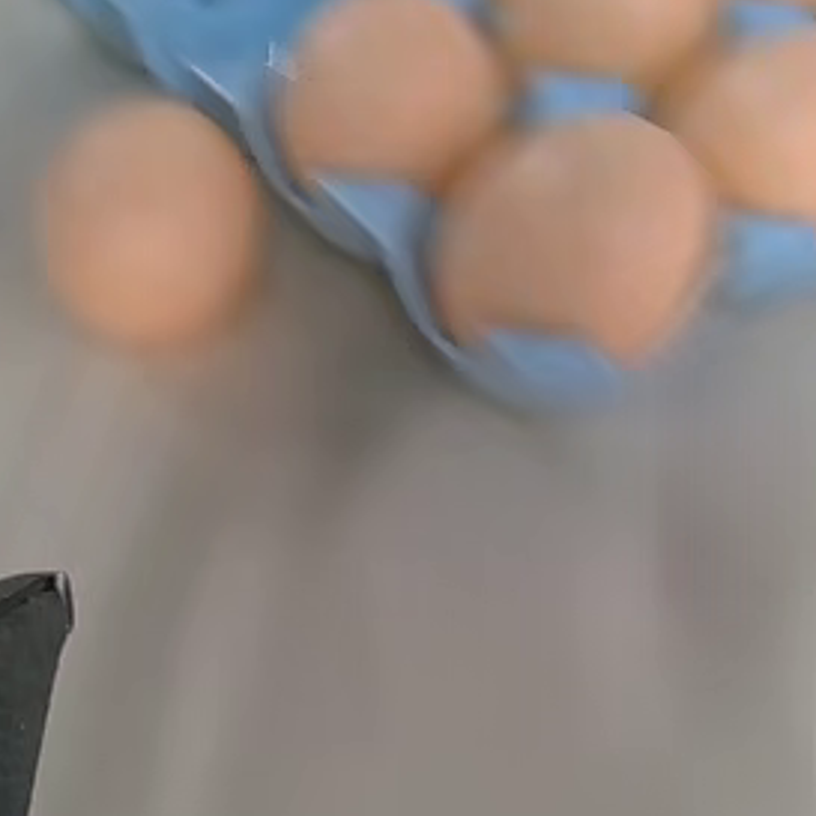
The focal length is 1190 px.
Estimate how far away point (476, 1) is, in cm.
24.4
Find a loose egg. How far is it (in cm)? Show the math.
Position in the image: (153, 219)
Endpoints: (121, 345), (180, 107)
Span in the image = sqrt((180 - 121)**2 + (345 - 107)**2) = 245 px
Real span ~ 4.3 cm
Depth = focal length * real span / span in the image = 1190 * 4.3 / 245 = 20.9 cm
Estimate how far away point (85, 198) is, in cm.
20.1
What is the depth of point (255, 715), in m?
0.173
